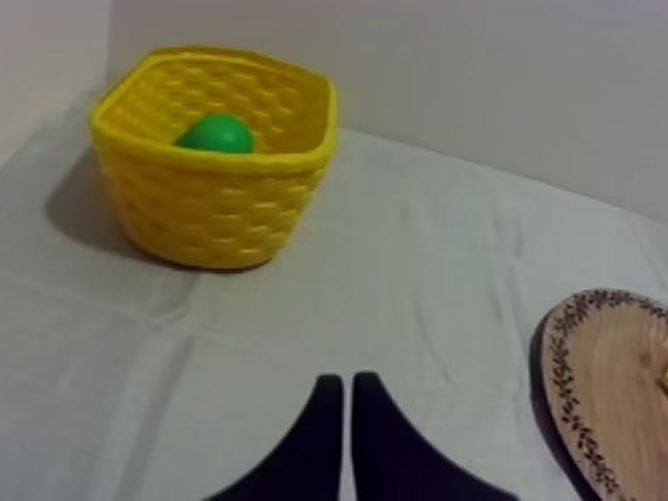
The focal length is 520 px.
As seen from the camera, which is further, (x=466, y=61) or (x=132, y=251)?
(x=466, y=61)

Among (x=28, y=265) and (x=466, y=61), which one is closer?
(x=28, y=265)

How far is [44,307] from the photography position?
32.6cm

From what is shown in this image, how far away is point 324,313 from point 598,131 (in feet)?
1.55

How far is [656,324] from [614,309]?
5.3 cm

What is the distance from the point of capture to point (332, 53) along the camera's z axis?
60.6cm

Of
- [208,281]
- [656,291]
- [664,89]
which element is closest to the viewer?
[208,281]

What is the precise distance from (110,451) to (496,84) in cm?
57.6

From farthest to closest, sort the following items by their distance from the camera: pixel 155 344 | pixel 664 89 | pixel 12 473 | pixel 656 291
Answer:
1. pixel 664 89
2. pixel 656 291
3. pixel 155 344
4. pixel 12 473

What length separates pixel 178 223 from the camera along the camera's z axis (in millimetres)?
348

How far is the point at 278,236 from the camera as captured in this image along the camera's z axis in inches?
15.14

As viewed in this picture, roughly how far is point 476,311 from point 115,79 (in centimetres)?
56.6

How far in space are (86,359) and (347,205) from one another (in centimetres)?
29.7

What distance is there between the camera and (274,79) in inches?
19.82

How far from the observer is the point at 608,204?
0.64m

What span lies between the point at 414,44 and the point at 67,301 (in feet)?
1.57

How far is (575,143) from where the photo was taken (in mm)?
626

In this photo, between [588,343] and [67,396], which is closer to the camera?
[67,396]

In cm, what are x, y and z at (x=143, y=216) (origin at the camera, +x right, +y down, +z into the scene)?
(-13.6, -2.4, 35.0)

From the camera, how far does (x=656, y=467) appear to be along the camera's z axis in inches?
11.54

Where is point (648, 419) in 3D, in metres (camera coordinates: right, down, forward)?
(0.245, 0.131, 0.331)

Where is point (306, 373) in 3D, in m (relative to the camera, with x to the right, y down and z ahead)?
(-0.018, 0.081, 0.332)

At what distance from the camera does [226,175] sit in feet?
1.06
